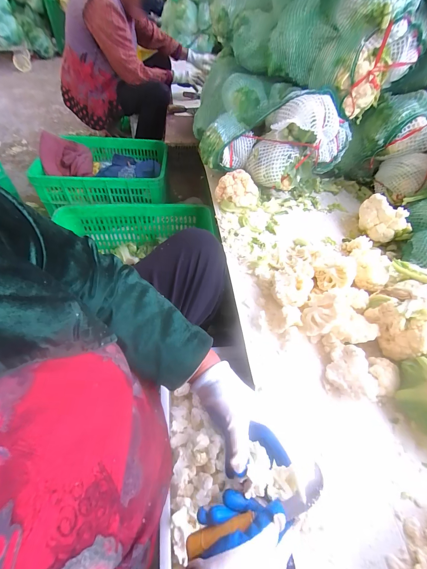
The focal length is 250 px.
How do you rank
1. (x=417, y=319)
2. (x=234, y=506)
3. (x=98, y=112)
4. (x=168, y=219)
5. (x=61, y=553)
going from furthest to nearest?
1. (x=98, y=112)
2. (x=168, y=219)
3. (x=417, y=319)
4. (x=234, y=506)
5. (x=61, y=553)

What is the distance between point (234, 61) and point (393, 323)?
1054 mm

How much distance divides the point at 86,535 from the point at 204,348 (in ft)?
0.716

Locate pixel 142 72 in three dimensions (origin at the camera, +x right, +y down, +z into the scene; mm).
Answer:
(-352, -1046, 1217)

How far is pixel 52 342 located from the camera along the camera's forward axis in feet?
0.742

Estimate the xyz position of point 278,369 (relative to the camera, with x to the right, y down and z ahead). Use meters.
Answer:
(0.127, 0.166, 0.508)

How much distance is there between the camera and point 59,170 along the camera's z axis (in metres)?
1.065

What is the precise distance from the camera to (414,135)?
0.724 m

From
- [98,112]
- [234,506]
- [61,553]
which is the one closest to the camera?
[61,553]

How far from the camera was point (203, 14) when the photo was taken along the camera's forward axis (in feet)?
5.290

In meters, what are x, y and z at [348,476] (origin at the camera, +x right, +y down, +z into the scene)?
(0.214, 0.303, 0.415)

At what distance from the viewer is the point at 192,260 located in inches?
19.08

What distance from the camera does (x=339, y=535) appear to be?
0.372m

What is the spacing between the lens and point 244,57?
79.8cm

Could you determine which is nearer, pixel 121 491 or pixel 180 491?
pixel 121 491

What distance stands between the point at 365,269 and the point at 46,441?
61.5 centimetres

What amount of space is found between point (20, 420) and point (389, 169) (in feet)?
3.419

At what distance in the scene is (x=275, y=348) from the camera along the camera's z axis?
525 mm

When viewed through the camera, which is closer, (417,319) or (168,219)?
(417,319)

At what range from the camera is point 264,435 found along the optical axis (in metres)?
0.342

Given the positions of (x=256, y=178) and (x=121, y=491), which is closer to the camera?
(x=121, y=491)

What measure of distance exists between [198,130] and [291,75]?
388 millimetres

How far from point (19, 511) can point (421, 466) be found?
55.0 cm
